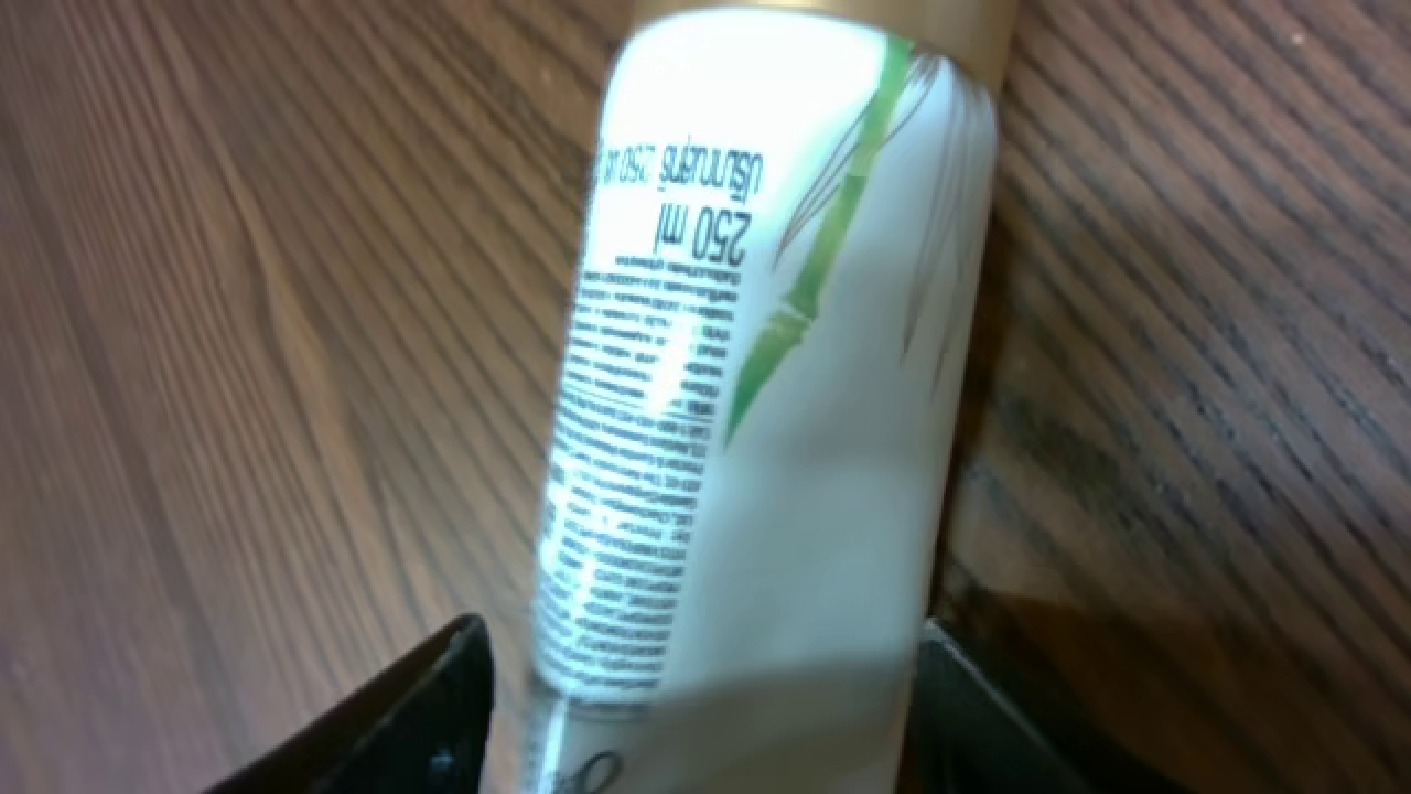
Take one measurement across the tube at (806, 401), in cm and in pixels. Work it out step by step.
Real size ≈ 4.7 cm
Edges: (562, 364), (952, 424)
Size in the image = √((952 - 562)² + (424 - 364)²) = 395 px
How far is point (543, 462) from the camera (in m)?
0.14
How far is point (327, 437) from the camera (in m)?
0.16
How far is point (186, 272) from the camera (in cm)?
18.7
